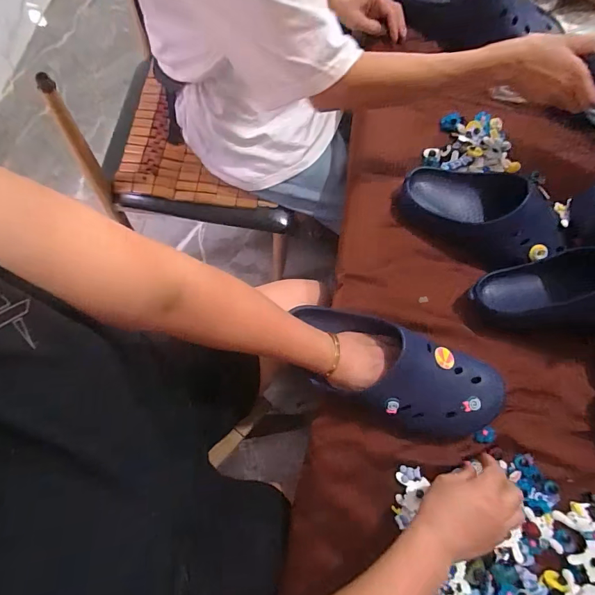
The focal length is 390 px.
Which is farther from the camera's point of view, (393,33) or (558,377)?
(393,33)

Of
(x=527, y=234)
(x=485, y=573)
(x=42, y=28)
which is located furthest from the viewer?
(x=42, y=28)

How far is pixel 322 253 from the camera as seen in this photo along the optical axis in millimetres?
1199

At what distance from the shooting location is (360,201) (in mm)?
622

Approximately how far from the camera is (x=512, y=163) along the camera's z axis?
654 mm

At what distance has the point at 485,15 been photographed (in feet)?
2.23

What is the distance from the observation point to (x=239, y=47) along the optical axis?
20.45 inches

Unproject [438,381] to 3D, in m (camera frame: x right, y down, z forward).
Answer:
(0.170, 0.102, 0.473)

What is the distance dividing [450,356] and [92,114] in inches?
61.03

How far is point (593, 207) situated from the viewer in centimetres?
53.1

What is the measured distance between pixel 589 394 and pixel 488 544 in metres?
0.27

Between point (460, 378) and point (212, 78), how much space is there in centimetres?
59.9

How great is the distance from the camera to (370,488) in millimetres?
494

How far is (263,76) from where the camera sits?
0.52 meters

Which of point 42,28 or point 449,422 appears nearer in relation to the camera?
point 449,422

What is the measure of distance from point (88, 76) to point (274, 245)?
3.439ft

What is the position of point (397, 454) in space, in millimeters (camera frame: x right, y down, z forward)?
(128, 202, 505)

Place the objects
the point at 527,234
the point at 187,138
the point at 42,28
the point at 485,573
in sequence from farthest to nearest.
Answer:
the point at 42,28 > the point at 187,138 > the point at 527,234 > the point at 485,573

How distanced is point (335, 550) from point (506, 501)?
21.4cm

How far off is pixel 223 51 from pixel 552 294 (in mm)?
555

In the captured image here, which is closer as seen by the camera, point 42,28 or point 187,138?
point 187,138

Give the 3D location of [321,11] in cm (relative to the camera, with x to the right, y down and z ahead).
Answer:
(2.7, -31.9, 43.8)

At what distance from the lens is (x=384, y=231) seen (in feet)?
1.96
